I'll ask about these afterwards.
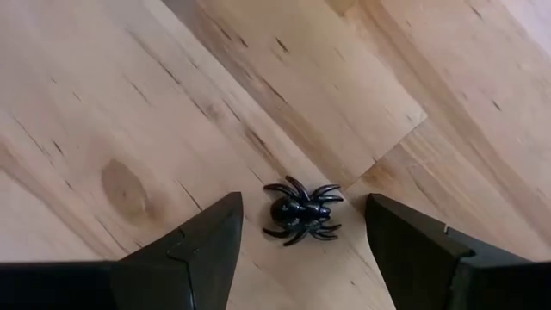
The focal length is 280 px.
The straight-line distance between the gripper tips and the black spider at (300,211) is 1 cm.
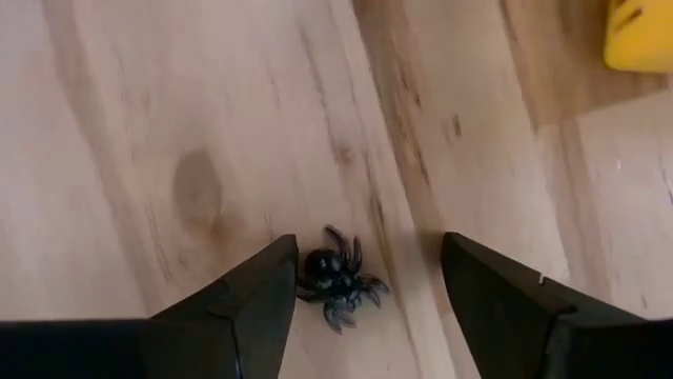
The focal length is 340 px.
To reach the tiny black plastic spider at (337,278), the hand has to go left.
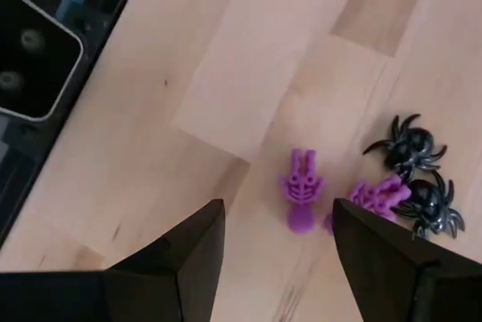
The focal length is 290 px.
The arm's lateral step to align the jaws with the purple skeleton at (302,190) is 1 cm to the right.
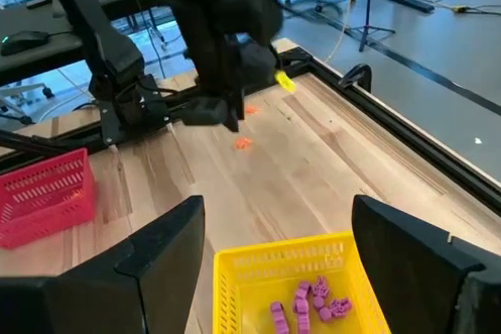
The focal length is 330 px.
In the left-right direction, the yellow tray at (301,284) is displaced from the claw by 4 cm to the right.
